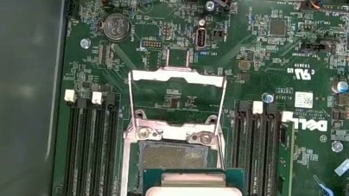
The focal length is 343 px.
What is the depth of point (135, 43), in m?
0.27
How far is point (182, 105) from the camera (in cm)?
26.0
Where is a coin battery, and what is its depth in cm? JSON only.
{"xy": [116, 26], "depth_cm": 26.2}
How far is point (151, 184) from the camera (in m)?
0.14
